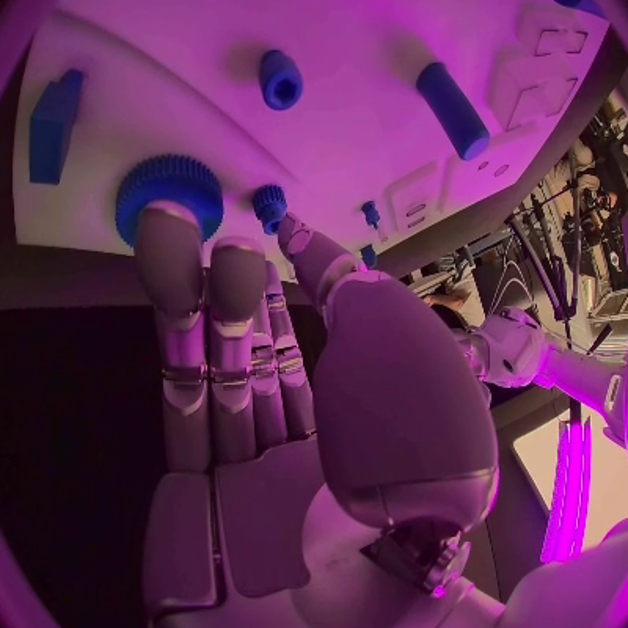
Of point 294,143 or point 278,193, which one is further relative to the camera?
point 278,193

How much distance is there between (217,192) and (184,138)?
30mm

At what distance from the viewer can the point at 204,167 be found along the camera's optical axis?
0.292 ft

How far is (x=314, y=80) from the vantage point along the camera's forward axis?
0.215 feet

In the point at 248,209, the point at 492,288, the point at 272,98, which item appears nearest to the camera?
the point at 272,98

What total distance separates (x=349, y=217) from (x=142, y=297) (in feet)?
0.723

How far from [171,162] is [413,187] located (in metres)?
0.182

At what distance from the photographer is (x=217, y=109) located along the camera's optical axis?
6.6 cm

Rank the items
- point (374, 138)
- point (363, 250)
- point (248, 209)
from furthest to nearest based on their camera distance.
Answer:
1. point (363, 250)
2. point (248, 209)
3. point (374, 138)

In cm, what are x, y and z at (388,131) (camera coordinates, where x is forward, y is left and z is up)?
(10.3, -4.3, 8.7)

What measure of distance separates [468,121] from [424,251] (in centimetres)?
43.6

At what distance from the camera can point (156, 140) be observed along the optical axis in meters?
0.064

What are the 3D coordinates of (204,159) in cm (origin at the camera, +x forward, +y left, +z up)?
(8.6, 5.4, 6.1)

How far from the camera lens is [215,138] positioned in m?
0.079

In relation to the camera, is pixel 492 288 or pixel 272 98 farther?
pixel 492 288

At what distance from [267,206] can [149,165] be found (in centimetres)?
6.9

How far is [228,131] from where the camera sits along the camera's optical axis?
7.8 cm

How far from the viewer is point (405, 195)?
0.173 m

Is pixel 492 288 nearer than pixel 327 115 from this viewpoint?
No

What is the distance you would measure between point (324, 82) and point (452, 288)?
182.7cm

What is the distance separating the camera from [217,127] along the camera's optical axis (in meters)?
0.074

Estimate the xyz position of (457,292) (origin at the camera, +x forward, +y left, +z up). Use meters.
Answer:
(1.476, -1.168, 0.141)

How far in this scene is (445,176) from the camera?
16.5cm
